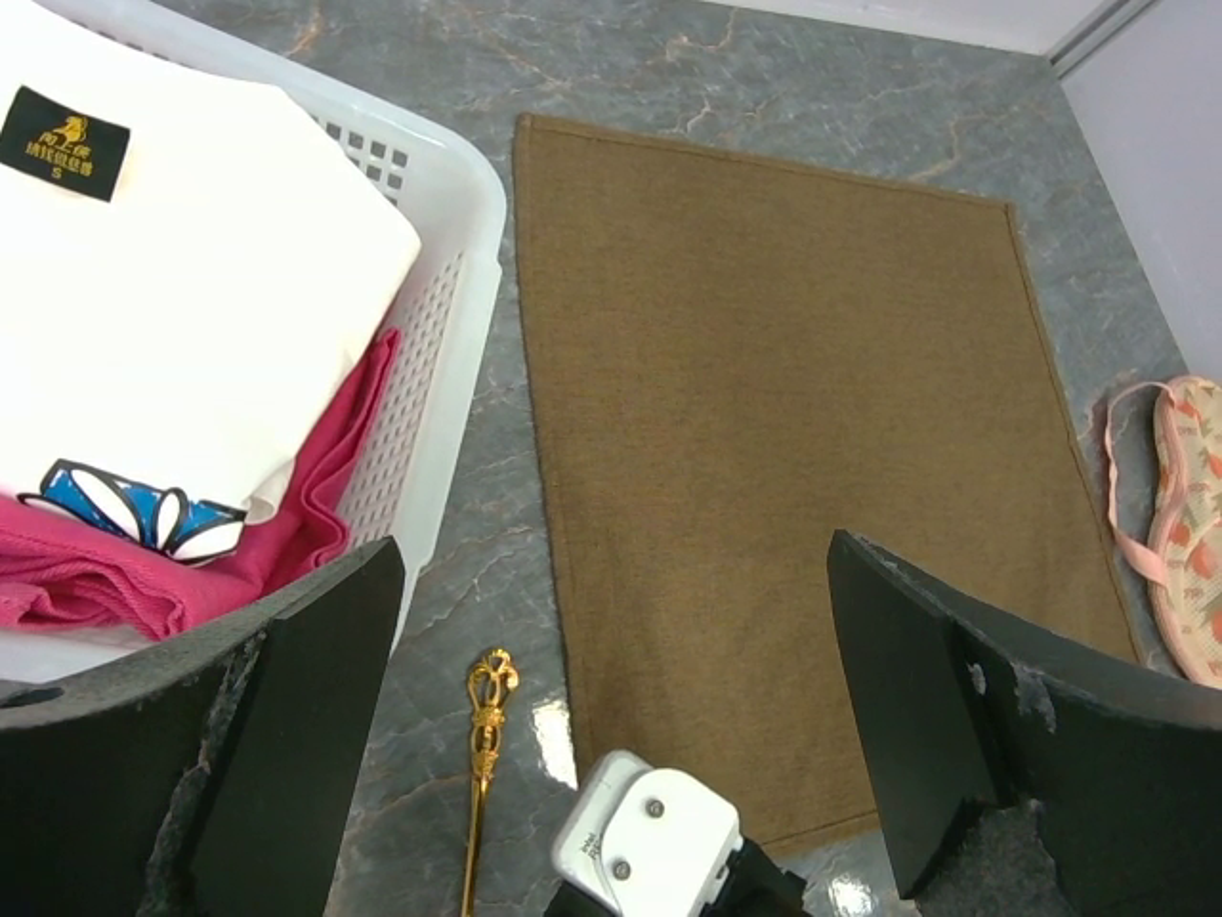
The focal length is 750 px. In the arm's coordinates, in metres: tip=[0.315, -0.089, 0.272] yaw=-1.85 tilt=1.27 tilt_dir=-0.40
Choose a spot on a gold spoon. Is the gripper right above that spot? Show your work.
Gold spoon: pixel (493, 677)
Where the gripper would land: (429, 673)
Gap right in the picture ≈ 0.033 m
Gap up in the picture ≈ -0.001 m
Picture right, in the arm's axes = (cos(yaw), sin(yaw)) = (cos(-1.85), sin(-1.85)) = (-0.276, -0.961)
Picture up, in the arm's axes = (-sin(yaw), cos(yaw)) = (0.961, -0.276)
Move = gap right · picture right + gap up · picture up = 0.033 · (-0.276, -0.961) + (-0.001) · (0.961, -0.276) = (-0.010, -0.031) m
New position = tip + move = (0.315, -0.089) + (-0.010, -0.031) = (0.305, -0.120) m
Distance to move = √((-0.010)² + (-0.031)²) = 0.033 m
Lined up (within 0.02 m)? 0.033 ≥ 0.02, so no
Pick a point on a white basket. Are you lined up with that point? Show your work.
White basket: pixel (434, 176)
Where the gripper would land: (429, 673)
Gap right in the picture ≈ -0.031 m
Gap up in the picture ≈ 0.221 m
Picture right, in the arm's axes = (cos(yaw), sin(yaw)) = (cos(-1.85), sin(-1.85)) = (-0.276, -0.961)
Picture up, in the arm's axes = (-sin(yaw), cos(yaw)) = (0.961, -0.276)
Move = gap right · picture right + gap up · picture up = -0.031 · (-0.276, -0.961) + 0.221 · (0.961, -0.276) = (0.221, -0.031) m
New position = tip + move = (0.315, -0.089) + (0.221, -0.031) = (0.536, -0.120) m
Distance to move = √(0.221² + (-0.031)²) = 0.223 m
Lined up (within 0.02 m)? 0.223 ≥ 0.02, so no
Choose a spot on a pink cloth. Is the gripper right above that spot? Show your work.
Pink cloth: pixel (69, 574)
Where the gripper would land: (429, 673)
Gap right in the picture ≈ -0.138 m
Gap up in the picture ≈ 0.021 m
Picture right, in the arm's axes = (cos(yaw), sin(yaw)) = (cos(-1.85), sin(-1.85)) = (-0.276, -0.961)
Picture up, in the arm's axes = (-sin(yaw), cos(yaw)) = (0.961, -0.276)
Move = gap right · picture right + gap up · picture up = -0.138 · (-0.276, -0.961) + 0.021 · (0.961, -0.276) = (0.058, 0.127) m
New position = tip + move = (0.315, -0.089) + (0.058, 0.127) = (0.373, 0.038) m
Distance to move = √(0.058² + 0.127²) = 0.140 m
Lined up (within 0.02 m)? 0.140 ≥ 0.02, so no
